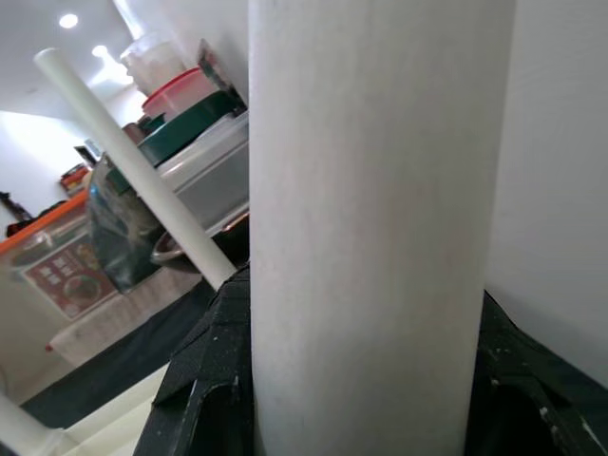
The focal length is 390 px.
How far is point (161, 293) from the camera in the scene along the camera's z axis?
3.555 feet

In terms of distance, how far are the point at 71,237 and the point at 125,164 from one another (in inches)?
31.37

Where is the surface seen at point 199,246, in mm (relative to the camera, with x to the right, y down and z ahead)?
(-112, 23, 412)

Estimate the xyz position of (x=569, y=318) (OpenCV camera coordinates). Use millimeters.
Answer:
(197, 69, 285)

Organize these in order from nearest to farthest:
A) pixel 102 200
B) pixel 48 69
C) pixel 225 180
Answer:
pixel 48 69 → pixel 225 180 → pixel 102 200

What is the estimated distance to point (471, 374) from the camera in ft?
0.199

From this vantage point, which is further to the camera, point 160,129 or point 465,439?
point 160,129

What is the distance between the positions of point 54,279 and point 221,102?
2.348 ft

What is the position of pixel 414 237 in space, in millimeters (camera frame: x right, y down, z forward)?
(15, 2, 54)

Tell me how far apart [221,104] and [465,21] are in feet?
2.386

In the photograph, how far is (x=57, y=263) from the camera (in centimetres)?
102.8

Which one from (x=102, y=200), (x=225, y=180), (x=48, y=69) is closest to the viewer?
(x=48, y=69)

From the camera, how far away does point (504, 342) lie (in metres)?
0.067

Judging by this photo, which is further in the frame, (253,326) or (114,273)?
(114,273)

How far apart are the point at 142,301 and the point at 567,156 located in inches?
42.61

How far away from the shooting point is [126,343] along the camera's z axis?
0.751 m

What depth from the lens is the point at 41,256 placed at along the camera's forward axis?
3.329 feet

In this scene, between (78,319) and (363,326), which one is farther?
(78,319)

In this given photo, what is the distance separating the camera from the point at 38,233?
0.999 m

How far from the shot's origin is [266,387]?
0.060 metres

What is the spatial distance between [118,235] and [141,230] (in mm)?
59

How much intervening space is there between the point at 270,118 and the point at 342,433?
4.8cm

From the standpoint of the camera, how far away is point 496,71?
5.7 cm
